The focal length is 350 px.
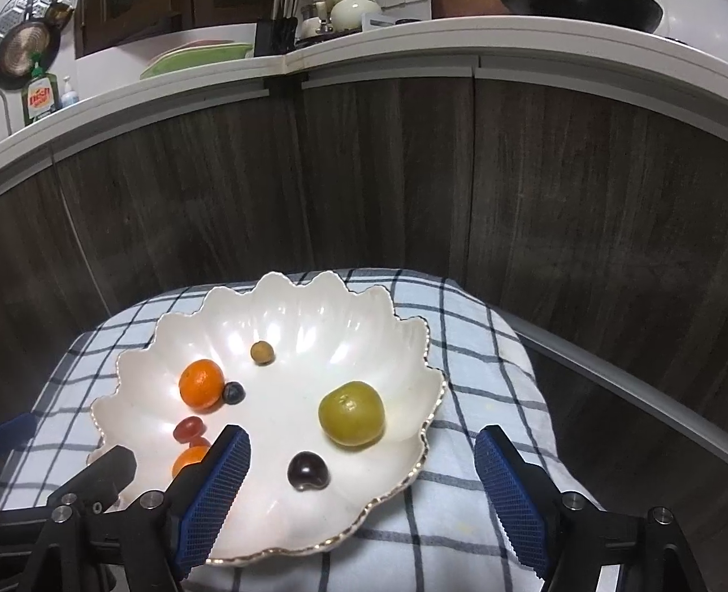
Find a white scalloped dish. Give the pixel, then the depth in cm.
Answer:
(301,310), 34.5 cm

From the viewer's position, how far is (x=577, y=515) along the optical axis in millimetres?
60

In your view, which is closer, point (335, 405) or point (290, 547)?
point (290, 547)

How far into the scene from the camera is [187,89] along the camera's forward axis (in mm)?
431

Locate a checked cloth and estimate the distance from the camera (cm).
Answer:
(471, 327), 35.9 cm

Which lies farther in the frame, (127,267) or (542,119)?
(127,267)

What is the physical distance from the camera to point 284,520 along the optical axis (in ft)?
0.641

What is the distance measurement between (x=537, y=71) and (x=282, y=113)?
46.9 centimetres

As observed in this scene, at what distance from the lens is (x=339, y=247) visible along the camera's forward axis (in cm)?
68.4

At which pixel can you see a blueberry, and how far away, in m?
(233, 393), 0.287 m

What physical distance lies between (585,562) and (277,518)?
0.209 meters

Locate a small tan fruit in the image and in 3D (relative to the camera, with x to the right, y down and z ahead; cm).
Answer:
(263,353), at (-9.8, 5.4, 32.5)

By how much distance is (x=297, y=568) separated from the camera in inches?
6.76

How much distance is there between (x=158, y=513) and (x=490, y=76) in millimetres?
446

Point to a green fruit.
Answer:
(352, 413)

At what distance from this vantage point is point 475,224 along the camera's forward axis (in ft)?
1.440

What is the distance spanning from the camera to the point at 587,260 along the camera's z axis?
338 mm

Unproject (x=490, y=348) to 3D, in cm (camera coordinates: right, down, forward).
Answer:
(12.7, 5.1, 33.0)

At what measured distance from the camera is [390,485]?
0.174 meters

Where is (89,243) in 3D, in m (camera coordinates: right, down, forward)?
(-0.433, -0.096, 0.423)

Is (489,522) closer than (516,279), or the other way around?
(489,522)

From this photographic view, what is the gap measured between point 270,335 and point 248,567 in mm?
224
